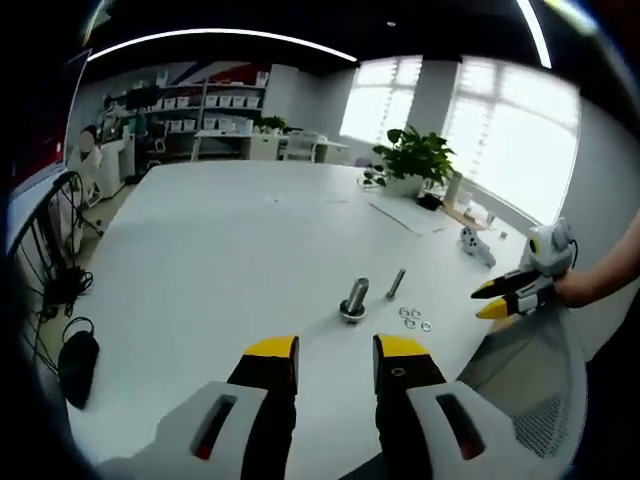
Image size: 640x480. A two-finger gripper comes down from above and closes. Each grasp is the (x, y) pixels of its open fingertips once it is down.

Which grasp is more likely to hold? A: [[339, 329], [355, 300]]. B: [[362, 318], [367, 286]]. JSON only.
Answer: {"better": "B", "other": "finger_hits_object"}

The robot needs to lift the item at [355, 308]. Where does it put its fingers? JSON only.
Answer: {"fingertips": [[343, 296], [366, 303]]}

